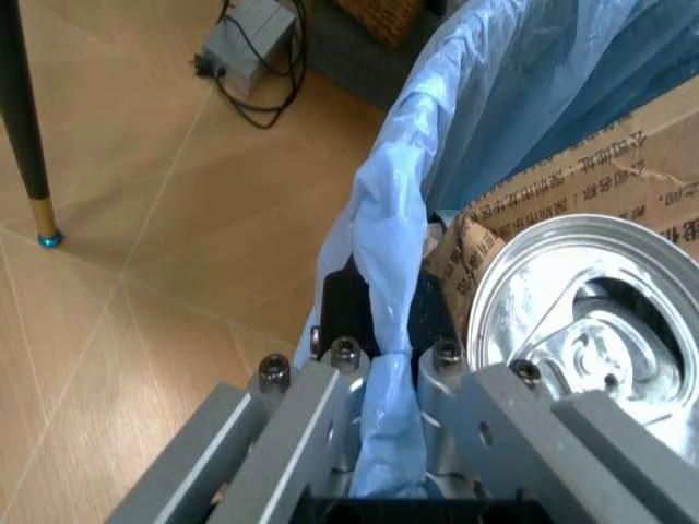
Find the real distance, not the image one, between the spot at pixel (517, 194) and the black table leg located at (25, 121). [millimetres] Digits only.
566
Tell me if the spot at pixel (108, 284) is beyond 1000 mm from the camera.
no
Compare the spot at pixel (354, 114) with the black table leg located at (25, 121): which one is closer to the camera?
black table leg located at (25, 121)
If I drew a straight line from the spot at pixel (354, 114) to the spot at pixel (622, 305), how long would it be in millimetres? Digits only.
910
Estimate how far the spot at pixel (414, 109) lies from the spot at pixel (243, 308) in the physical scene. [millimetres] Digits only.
621
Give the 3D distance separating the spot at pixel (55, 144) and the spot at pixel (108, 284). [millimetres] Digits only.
251
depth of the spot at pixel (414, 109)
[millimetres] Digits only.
118
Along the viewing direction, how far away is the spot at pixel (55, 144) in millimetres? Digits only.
677
